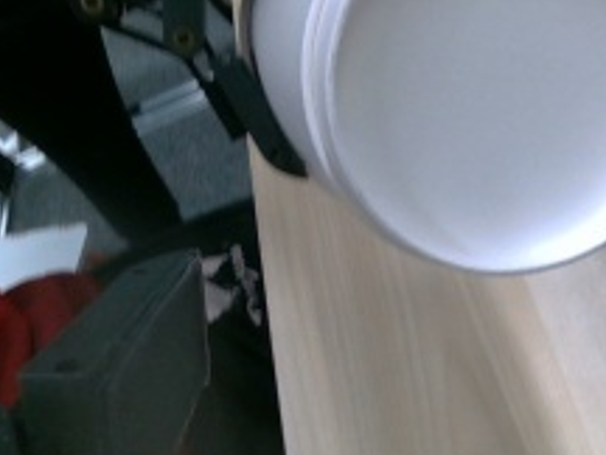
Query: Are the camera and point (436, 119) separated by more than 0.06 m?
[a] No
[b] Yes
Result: [b] Yes
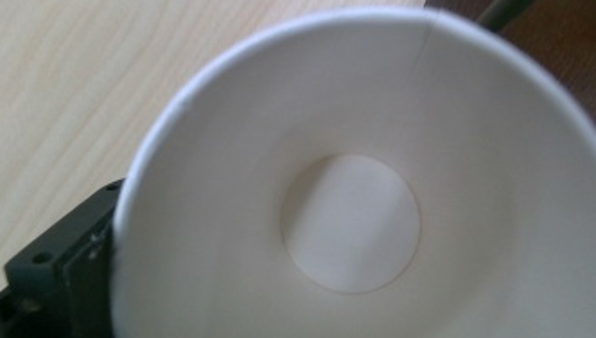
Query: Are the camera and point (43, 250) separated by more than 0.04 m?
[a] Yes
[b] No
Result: [a] Yes
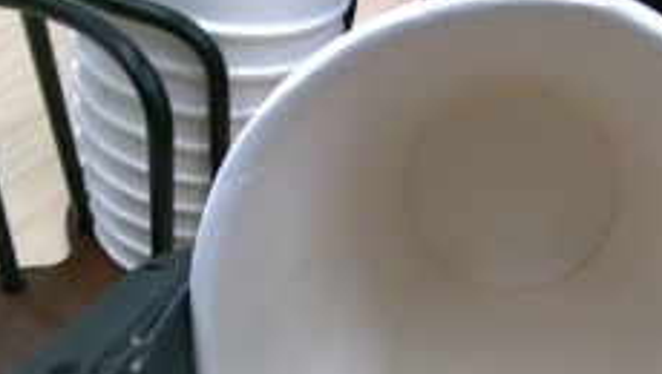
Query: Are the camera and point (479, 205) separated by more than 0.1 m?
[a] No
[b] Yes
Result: [b] Yes
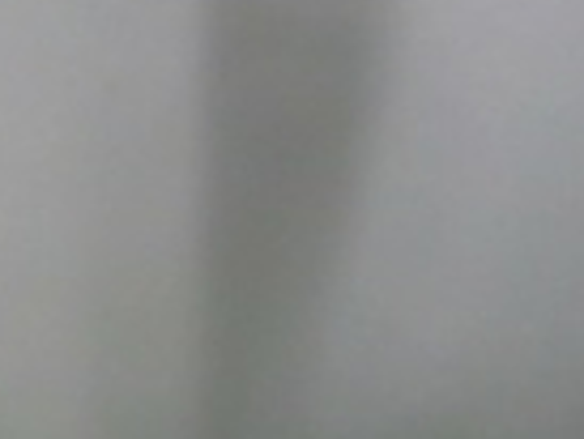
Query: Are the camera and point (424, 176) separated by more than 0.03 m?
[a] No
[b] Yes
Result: [b] Yes
